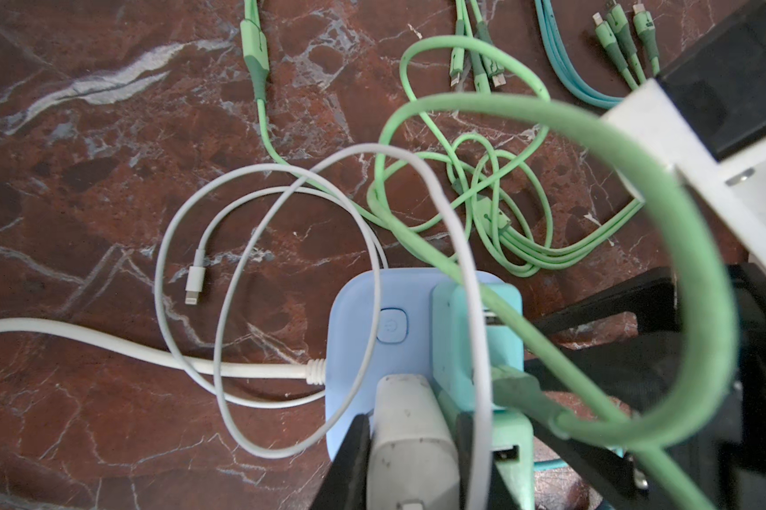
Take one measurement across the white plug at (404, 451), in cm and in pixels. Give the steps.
Real span: about 2.1 cm
Edges: (370, 451), (457, 451)
Span in pixels = 457 - 370 = 87 px
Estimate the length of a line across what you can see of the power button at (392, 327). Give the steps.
Real span: about 1.5 cm
Edges: (392, 308), (392, 343)
Span in pixels = 343 - 308 = 35 px
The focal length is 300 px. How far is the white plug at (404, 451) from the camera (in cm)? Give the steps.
Depth = focal length * real span / span in pixels = 300 * 2.1 / 87 = 7.2 cm
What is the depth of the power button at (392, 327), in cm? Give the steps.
Depth = focal length * real span / span in pixels = 300 * 1.5 / 35 = 12.9 cm
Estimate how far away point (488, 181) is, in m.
0.171
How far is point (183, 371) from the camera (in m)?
0.159
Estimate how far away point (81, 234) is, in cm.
15.9
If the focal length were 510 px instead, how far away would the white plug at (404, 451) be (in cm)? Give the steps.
Depth = focal length * real span / span in pixels = 510 * 2.1 / 87 = 12.3 cm
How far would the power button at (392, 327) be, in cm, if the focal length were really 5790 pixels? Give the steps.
Depth = focal length * real span / span in pixels = 5790 * 1.5 / 35 = 248.1 cm
